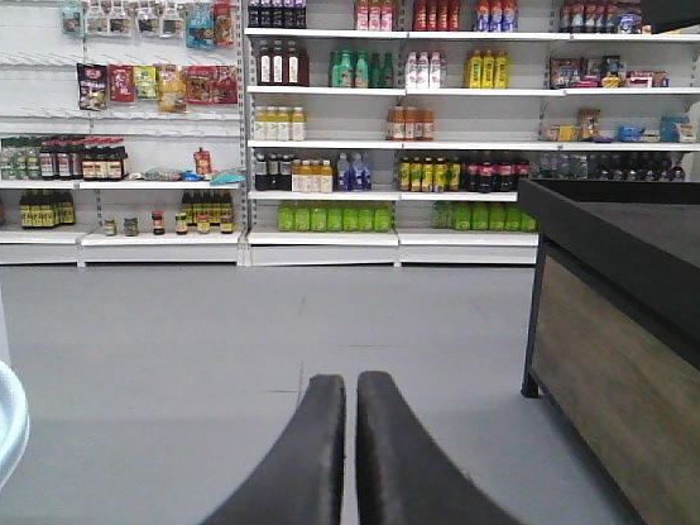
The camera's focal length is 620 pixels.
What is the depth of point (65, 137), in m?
3.718
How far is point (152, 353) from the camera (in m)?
2.485
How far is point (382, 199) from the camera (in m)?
3.674
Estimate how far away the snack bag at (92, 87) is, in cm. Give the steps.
Real size ≈ 25.7 cm
Opposite edges: (92, 65), (92, 110)
Apparent size = 110 − 65 = 45 px
Distance from the camera = focal length × real size / apparent size = 620 × 25.7 / 45 = 354.1 cm
